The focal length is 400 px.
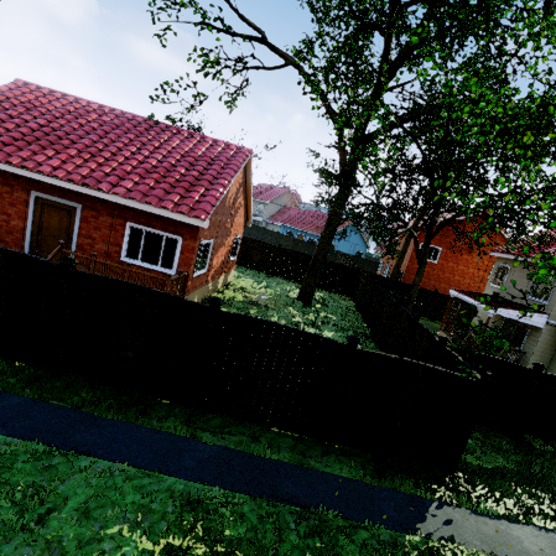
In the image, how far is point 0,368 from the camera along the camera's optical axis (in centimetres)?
867

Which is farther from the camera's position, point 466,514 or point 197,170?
point 197,170

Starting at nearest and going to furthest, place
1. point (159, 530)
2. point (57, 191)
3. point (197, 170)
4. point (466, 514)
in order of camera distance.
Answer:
1. point (159, 530)
2. point (466, 514)
3. point (57, 191)
4. point (197, 170)

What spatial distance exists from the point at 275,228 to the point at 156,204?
5703 cm

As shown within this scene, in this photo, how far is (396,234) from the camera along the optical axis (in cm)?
1890

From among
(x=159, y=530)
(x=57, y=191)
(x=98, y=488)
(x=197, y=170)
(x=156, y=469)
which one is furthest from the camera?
(x=197, y=170)

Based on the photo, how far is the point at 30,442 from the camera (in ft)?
22.0

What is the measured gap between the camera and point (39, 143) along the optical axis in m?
15.5

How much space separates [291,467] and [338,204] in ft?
51.6

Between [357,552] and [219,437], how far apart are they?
3467 mm

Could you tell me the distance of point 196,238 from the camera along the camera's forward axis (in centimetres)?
1478

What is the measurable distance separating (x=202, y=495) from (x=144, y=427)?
7.12 ft

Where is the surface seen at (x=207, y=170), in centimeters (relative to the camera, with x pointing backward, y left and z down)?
(-1674, 273, -420)

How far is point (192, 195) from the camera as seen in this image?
1488 cm

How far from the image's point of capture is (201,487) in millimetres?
6496

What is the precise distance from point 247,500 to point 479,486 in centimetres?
552

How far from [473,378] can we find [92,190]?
13124 mm

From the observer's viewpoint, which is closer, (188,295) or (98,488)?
(98,488)

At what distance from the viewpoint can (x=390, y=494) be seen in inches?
291

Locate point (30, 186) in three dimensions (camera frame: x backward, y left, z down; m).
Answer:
(-15.05, 8.53, -3.07)

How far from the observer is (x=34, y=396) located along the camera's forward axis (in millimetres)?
7972

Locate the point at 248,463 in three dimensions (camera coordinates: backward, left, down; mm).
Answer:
(-7398, 562, 3617)

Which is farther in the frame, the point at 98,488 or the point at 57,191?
the point at 57,191
